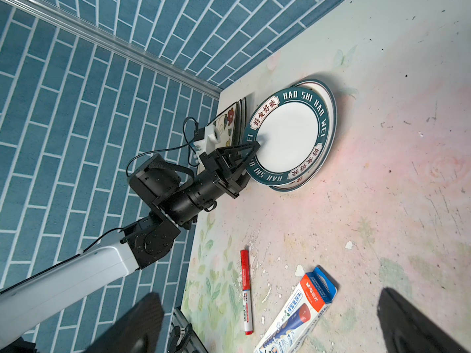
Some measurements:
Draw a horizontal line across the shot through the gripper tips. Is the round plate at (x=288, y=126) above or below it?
Above
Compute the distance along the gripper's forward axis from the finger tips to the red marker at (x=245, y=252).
299 mm
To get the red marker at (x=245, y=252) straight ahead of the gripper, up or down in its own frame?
Down
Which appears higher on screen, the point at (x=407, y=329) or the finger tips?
The finger tips
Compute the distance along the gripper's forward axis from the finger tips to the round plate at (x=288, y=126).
375 mm
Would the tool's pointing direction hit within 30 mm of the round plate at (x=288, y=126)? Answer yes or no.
No
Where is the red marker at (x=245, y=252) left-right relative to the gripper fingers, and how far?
Left 42 mm
